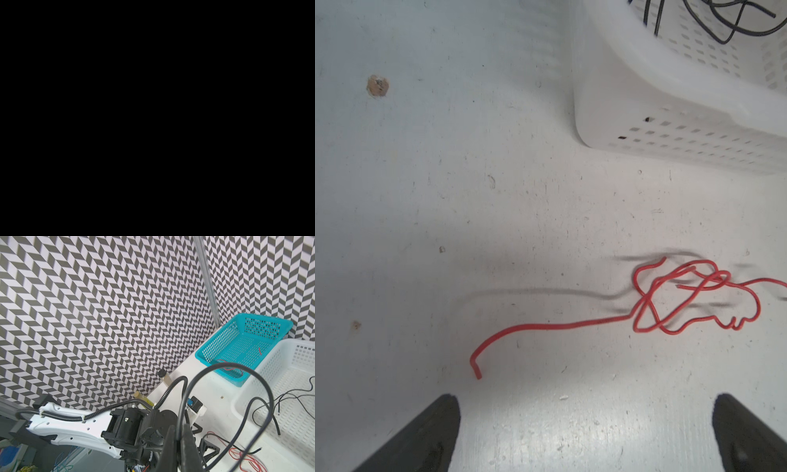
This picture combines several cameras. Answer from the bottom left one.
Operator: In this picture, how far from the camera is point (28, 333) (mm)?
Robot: 509
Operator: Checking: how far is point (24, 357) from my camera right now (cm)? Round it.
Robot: 53
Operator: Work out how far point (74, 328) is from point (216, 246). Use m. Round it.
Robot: 0.69
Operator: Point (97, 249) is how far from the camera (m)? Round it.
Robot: 0.50
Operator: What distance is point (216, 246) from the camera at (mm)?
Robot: 575
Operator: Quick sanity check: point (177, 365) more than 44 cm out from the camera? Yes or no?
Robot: Yes
